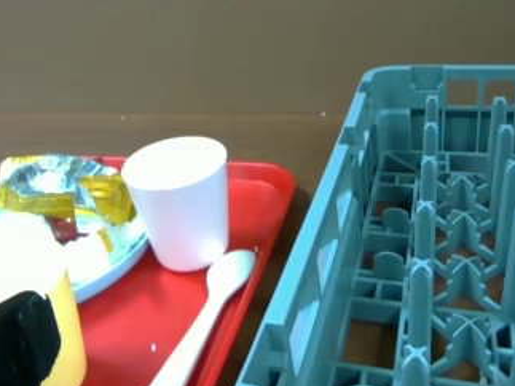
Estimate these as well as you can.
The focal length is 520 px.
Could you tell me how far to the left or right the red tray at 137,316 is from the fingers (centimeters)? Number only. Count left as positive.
10.8
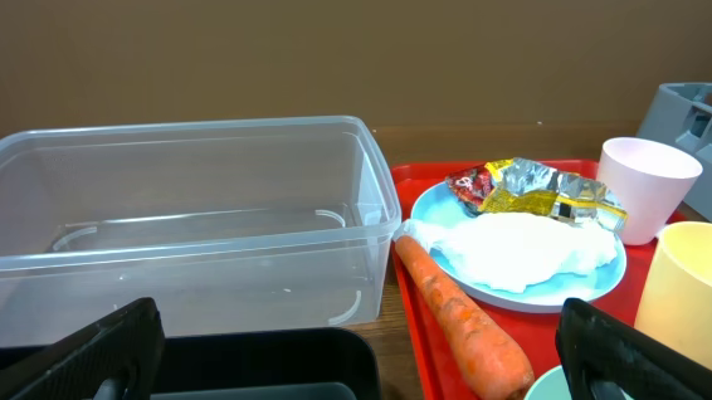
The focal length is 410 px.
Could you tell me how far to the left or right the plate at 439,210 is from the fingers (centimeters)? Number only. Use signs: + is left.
-7.8
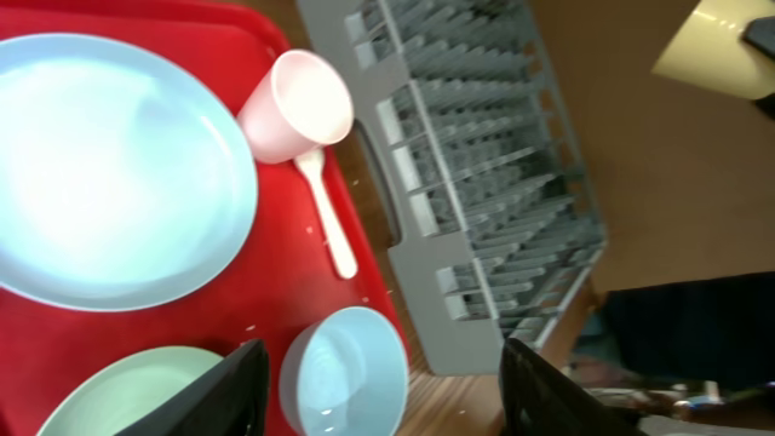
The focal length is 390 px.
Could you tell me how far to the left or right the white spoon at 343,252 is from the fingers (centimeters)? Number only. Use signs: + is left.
4.4
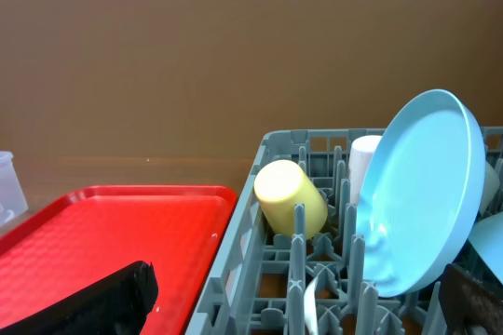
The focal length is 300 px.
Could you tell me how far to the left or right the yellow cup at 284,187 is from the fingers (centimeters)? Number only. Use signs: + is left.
1.2
